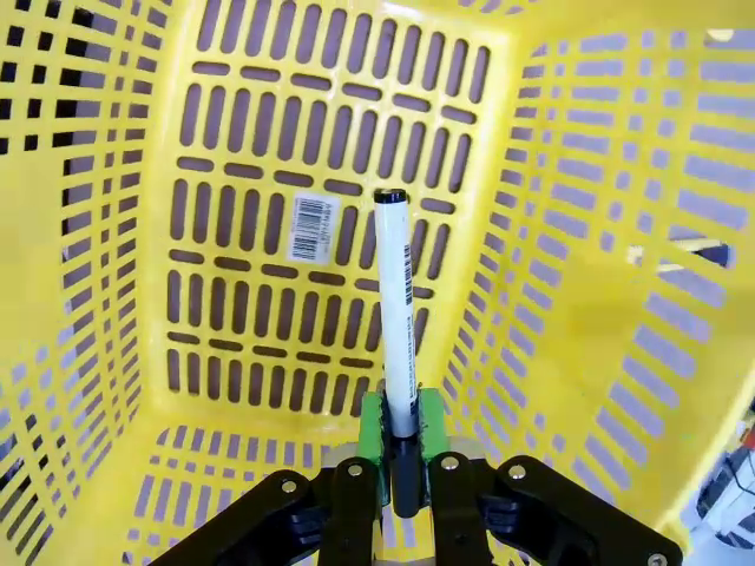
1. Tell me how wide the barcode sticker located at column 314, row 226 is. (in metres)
The breadth of the barcode sticker located at column 314, row 226 is about 0.024 metres.
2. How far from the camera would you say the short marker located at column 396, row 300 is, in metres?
From the lens, the short marker located at column 396, row 300 is about 0.124 metres away.
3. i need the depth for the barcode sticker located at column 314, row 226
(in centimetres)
Seen from the camera, the barcode sticker located at column 314, row 226 lies at a depth of 23.4 centimetres.
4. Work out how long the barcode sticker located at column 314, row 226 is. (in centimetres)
From one end to the other, the barcode sticker located at column 314, row 226 is roughly 3.9 centimetres.
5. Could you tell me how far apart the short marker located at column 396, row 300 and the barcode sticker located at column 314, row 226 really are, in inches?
The distance of the short marker located at column 396, row 300 from the barcode sticker located at column 314, row 226 is about 4.8 inches.
